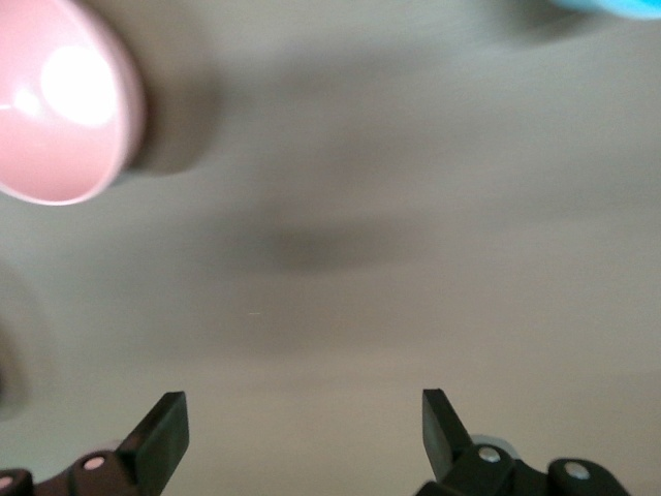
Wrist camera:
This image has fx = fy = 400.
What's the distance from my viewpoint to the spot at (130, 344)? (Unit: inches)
15.8
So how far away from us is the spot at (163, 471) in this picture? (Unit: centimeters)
12.8
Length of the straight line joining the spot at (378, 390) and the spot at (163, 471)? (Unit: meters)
0.272
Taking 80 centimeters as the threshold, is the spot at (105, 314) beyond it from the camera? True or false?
false
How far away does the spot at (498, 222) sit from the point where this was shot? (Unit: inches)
11.3
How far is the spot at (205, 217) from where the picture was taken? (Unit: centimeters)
32.4
